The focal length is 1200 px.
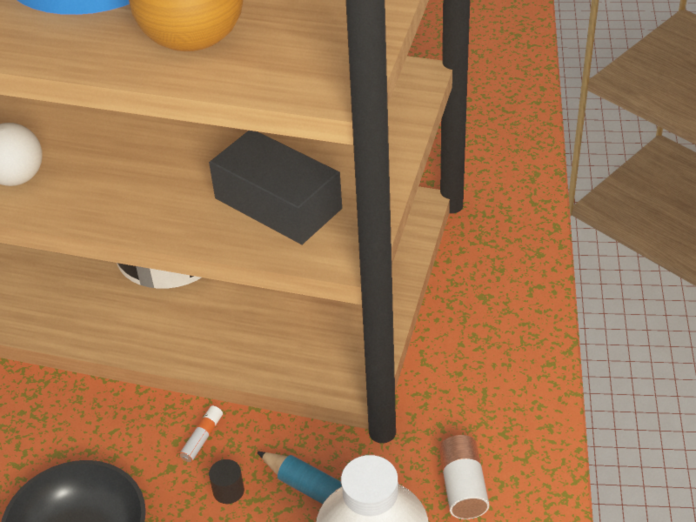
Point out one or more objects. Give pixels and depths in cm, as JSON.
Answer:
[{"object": "battery", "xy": [201, 434], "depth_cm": 84.3}, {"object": "box", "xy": [277, 185], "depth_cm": 76.4}]

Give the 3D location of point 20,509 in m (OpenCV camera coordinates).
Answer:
(-0.217, 0.164, 0.797)

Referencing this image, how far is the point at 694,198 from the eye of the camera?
2.269m

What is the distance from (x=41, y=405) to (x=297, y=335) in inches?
7.62

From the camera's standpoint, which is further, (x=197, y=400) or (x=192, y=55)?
(x=197, y=400)

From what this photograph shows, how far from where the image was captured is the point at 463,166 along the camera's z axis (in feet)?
3.182

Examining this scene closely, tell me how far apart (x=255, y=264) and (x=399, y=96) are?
192mm

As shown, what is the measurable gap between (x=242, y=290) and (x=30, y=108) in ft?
0.682

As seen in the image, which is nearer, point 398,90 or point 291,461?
point 291,461

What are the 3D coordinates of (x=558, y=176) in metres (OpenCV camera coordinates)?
(0.179, -0.072, 1.027)

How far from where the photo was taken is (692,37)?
2127 millimetres

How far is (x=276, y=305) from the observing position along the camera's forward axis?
916mm

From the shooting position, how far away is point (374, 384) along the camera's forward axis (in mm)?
797

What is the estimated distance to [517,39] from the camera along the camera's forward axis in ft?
3.826

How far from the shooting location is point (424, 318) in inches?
36.29

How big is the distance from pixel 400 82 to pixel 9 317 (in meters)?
0.347

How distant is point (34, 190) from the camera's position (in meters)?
0.823

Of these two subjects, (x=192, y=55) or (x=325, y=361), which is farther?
(x=325, y=361)
